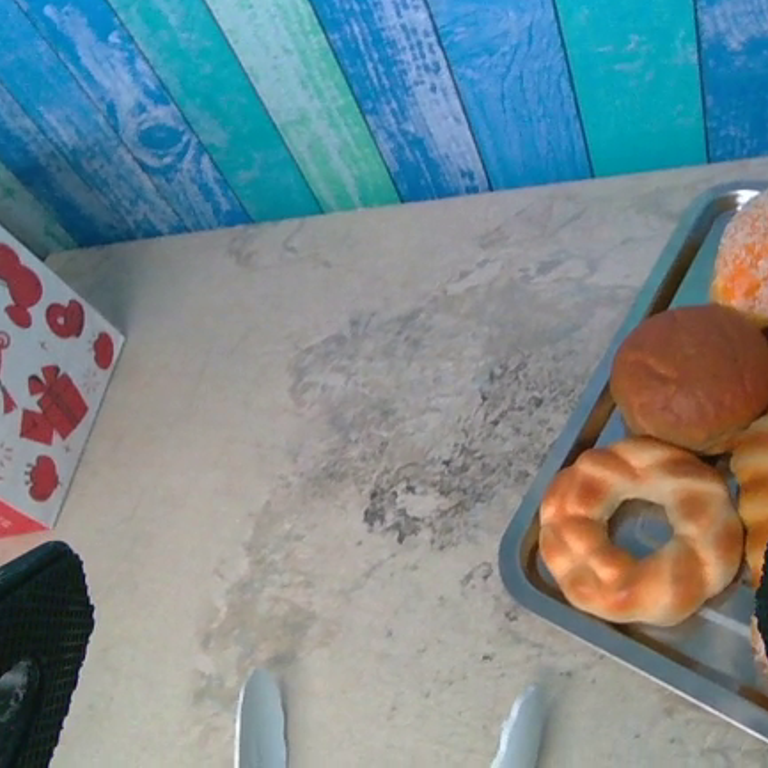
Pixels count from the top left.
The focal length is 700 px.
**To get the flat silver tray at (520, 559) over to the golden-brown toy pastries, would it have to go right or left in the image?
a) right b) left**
a

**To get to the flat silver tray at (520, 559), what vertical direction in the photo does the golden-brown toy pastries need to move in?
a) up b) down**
b

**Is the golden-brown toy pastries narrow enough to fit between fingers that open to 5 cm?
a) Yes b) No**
b

